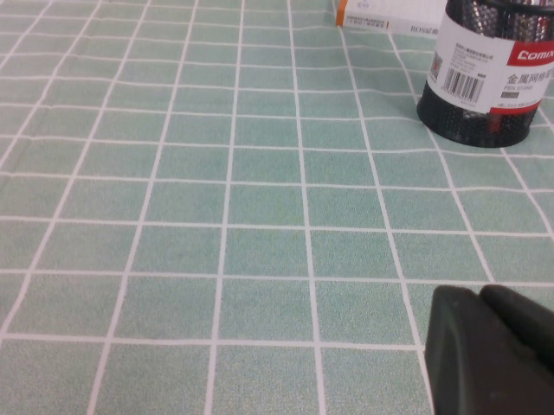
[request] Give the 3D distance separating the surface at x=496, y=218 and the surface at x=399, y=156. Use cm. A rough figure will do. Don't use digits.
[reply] Eight centimetres.
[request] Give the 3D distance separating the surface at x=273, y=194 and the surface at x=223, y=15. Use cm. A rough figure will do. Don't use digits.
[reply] Thirty-one centimetres.
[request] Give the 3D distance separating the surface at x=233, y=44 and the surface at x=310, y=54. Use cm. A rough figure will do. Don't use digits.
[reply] Eight centimetres.
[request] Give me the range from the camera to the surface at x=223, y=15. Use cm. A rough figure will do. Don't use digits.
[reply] Fifty-seven centimetres.
